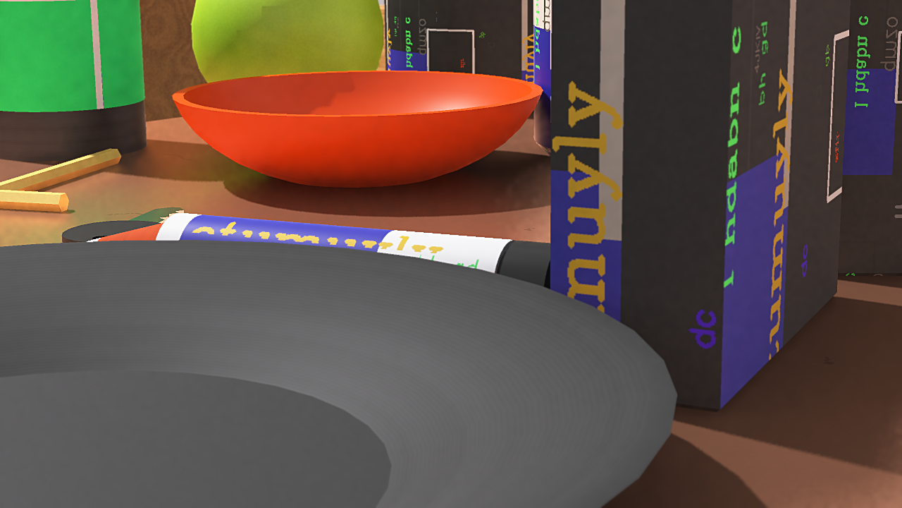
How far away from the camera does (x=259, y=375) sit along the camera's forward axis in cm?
24.2

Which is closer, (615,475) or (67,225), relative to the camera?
(615,475)

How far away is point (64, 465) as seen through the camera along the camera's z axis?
20.6cm

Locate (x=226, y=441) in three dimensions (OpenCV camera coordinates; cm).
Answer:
(-3.1, 2.6, 21.4)

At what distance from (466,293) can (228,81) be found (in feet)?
0.781

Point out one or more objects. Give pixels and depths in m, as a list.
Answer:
- bowl (358, 137): 0.393 m

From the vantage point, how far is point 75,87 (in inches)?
18.39

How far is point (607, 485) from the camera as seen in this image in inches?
6.35

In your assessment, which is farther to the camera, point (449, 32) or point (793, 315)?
point (449, 32)

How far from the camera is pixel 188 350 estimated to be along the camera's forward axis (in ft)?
0.819

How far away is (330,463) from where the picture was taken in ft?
0.674

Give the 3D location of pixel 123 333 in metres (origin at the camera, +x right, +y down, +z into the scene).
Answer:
(-0.054, 0.013, 0.254)

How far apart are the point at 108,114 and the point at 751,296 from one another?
0.918 feet

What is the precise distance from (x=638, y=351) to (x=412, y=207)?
19.2cm

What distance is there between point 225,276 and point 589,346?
0.077 meters

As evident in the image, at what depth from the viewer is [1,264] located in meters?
0.269

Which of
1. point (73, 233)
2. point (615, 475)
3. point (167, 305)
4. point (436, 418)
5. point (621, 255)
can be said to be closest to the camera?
point (615, 475)

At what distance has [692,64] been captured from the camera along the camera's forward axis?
8.90 inches
